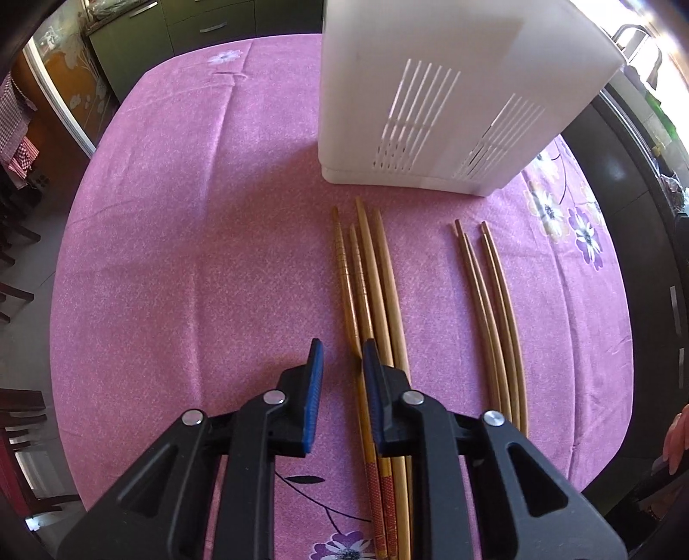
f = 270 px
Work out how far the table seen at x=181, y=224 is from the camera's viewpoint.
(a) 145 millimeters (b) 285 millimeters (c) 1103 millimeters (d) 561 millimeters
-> (a)
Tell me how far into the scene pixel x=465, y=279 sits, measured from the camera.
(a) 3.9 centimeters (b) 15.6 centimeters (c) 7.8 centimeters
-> (b)
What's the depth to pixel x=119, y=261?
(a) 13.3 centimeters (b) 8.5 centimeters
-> (a)
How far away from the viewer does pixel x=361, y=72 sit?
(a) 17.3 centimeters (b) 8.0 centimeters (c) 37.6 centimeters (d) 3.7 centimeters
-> (b)
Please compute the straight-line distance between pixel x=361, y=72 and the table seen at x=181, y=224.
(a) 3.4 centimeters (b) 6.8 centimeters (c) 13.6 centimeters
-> (c)
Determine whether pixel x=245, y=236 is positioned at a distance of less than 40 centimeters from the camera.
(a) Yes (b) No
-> (a)
